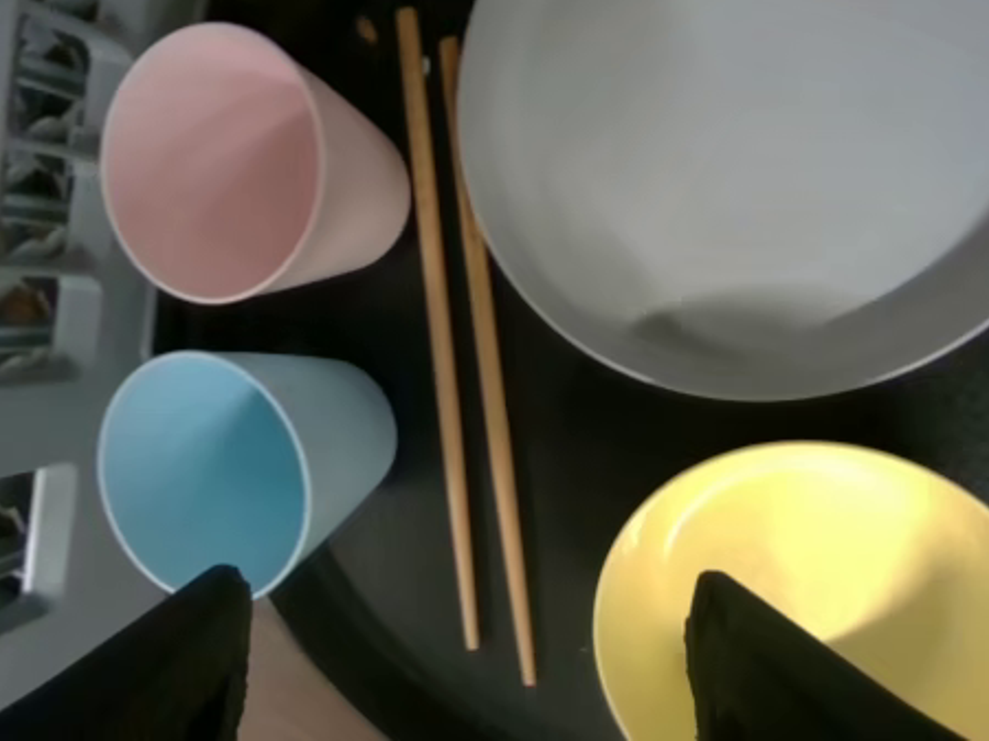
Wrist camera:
**Are my finger tips less than 10 centimetres off from the pink cup?**
No.

**Measure the sideways offset of the yellow bowl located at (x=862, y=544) from the jaws.**
Right 12.7 centimetres.

**How far is the yellow bowl from where the picture was taken?**
22.7 centimetres.

